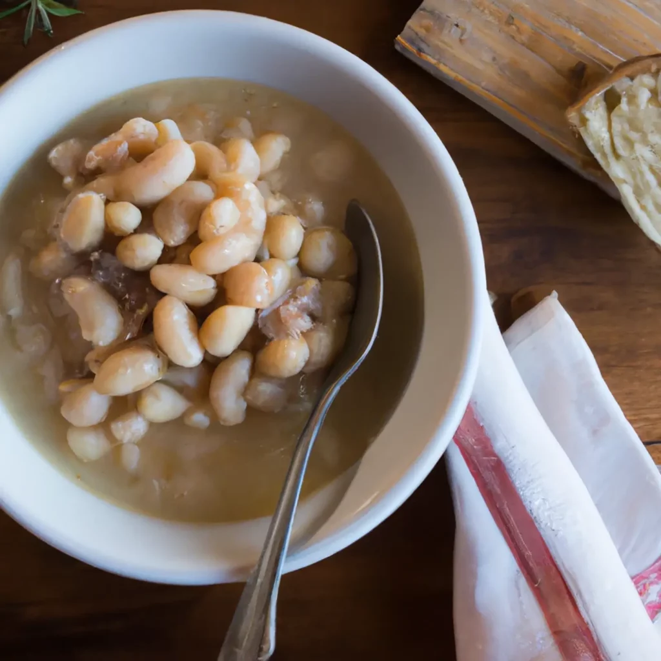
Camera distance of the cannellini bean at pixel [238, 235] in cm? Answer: 24.1 cm
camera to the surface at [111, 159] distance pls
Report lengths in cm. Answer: 24.8 cm
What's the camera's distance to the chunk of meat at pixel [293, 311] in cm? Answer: 25.4 cm
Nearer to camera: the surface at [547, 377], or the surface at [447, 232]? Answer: the surface at [447, 232]
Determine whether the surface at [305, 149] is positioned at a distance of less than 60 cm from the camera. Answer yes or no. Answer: yes
